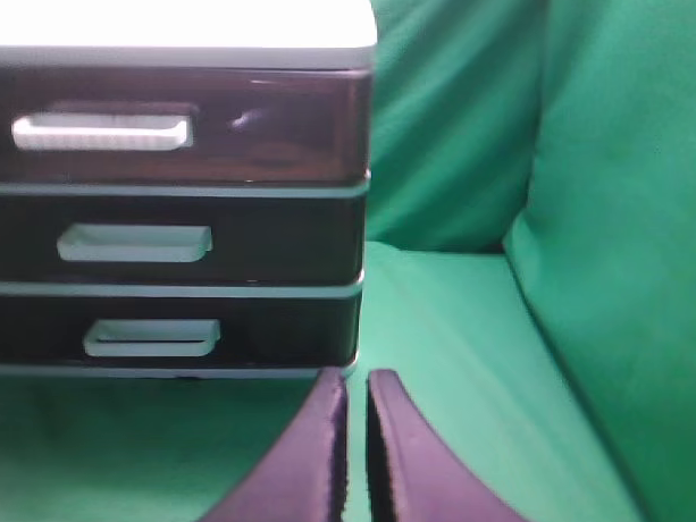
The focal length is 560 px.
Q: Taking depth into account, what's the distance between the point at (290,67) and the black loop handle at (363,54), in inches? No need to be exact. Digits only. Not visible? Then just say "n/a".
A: n/a
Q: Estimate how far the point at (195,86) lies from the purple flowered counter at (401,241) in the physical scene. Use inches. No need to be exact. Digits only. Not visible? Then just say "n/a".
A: n/a
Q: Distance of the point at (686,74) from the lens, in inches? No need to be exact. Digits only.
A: 16
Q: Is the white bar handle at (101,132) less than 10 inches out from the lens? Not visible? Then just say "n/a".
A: No
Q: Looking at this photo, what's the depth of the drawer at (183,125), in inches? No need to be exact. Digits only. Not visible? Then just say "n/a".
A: 14
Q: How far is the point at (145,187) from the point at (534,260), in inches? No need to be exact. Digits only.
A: 18
